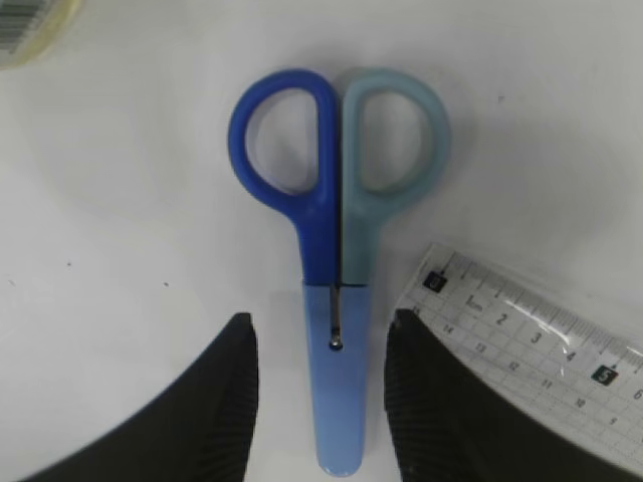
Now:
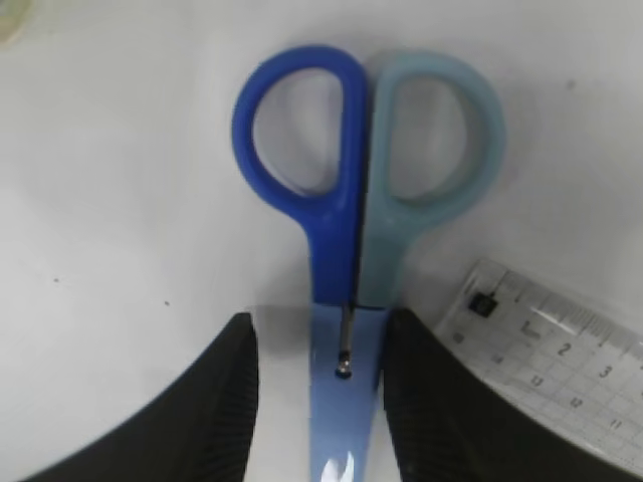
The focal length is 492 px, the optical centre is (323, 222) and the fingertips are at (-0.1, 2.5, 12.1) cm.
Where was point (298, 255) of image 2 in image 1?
[285, 244]
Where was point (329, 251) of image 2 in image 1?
[315, 240]
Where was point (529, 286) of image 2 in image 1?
[472, 265]
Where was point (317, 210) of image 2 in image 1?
[303, 205]
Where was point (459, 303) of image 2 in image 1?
[415, 281]
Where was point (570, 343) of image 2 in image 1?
[506, 314]
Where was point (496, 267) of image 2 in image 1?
[445, 250]
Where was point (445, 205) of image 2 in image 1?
[406, 195]
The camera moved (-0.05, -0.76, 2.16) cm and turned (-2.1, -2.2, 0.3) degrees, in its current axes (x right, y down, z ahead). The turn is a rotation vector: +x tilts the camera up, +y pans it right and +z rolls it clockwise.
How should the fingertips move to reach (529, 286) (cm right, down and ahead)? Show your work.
In image 1: (472, 265)
Lens distortion: small
Without the rotation = (472, 265) rotated by (2.1, 2.2, -0.3) degrees = (493, 246)
Shift in y = 246 - 286 = -40 px
Pixels from centre = 246 - 222 = 24 px
Depth = (focal length · move down - pixels from centre · move ahead) / shift = (492 · (-0.76) - 24 · 2.16) / (-40) = (-373.92 - 51.84) / (-40) = -425.76 / (-40) = 10.6 cm
Right of the camera = (x - centre x) · depth / focal length = (529 - 323) · 10.6 / 492 = 4.4 cm
Down from the camera = (y - centre y) · depth / focal length = (286 - 222) · 10.6 / 492 = 1.4 cm
Offset = (right, down, depth) - fingertips = (4.4, 1.4, 10.6) - (-0.1, 2.5, 12.1) = (4.5, -1.1, -1.5) cm
Between the fingers? maybe
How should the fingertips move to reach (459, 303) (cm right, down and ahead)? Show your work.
In image 1: (415, 281)
Lens distortion: small
Without the rotation = (415, 281) rotated by (2.1, 2.2, -0.3) degrees = (435, 263)
Shift in y = 263 - 303 = -40 px
Pixels from centre = 263 - 222 = 41 px
Depth = (focal length · move down - pixels from centre · move ahead) / shift = (492 · (-0.76) - 41 · 2.16) / (-40) = (-373.92 - 88.56) / (-40) = -462.48 / (-40) = 11.6 cm
Right of the camera = (x - centre x) · depth / focal length = (459 - 323) · 11.6 / 492 = 3.2 cm
Down from the camera = (y - centre y) · depth / focal length = (303 - 222) · 11.6 / 492 = 1.9 cm
Offset = (right, down, depth) - fingertips = (3.2, 1.9, 11.6) - (-0.1, 2.5, 12.1) = (3.3, -0.6, -0.5) cm
Between the fingers? maybe
